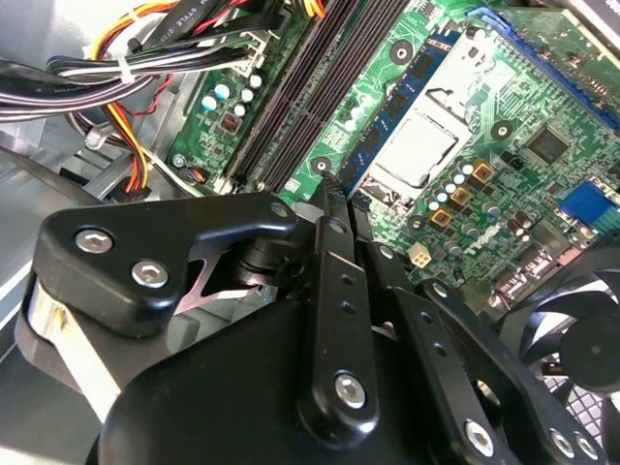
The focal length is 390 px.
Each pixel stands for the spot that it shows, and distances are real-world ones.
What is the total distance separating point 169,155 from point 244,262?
0.480ft

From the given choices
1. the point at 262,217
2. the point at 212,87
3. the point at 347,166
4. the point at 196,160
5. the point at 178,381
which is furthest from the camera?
the point at 196,160

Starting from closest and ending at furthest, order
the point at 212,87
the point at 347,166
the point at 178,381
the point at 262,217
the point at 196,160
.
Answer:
the point at 178,381
the point at 262,217
the point at 347,166
the point at 212,87
the point at 196,160

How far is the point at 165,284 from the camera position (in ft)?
0.232

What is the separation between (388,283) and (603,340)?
0.445ft

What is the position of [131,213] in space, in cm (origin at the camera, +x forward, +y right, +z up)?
(8.3, -3.8, 0.4)

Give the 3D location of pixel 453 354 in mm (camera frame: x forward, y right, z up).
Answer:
(84, 32, -27)

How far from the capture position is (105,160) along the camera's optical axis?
0.765 ft

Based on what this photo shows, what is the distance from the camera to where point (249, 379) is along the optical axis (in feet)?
0.210

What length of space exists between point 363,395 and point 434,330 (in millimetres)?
33

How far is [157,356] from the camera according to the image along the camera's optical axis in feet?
0.223

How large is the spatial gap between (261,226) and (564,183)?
0.218m

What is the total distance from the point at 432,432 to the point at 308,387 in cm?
2.5

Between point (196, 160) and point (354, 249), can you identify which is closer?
point (354, 249)

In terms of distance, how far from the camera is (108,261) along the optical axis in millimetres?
69

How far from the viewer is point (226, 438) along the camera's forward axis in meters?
0.054

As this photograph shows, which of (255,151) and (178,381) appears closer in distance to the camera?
(178,381)

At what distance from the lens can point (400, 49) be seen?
0.195m

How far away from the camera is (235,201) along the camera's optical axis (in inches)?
4.20

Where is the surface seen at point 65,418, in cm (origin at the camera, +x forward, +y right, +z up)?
(19.0, -12.2, -9.4)

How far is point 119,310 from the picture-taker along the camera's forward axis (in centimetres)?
6.6

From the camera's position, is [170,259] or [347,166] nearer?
[170,259]

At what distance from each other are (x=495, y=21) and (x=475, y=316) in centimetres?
14.3
